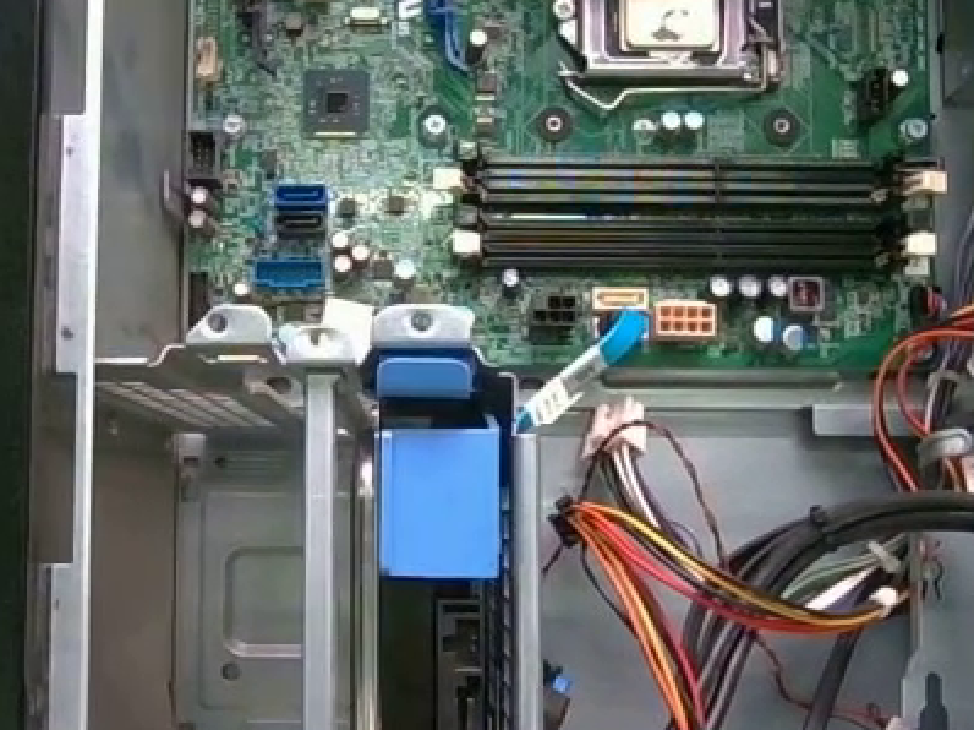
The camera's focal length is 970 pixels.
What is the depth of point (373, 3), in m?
0.32
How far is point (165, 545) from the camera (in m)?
0.31
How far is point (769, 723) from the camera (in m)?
0.32
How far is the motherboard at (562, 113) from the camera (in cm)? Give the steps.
Actual size: about 24.7 cm
Endpoints: (192, 113), (928, 113)
Size in pixels = 928 - 192 = 736 px
Depth = focal length * actual size / size in pixels = 970 * 24.7 / 736 = 32.6 cm
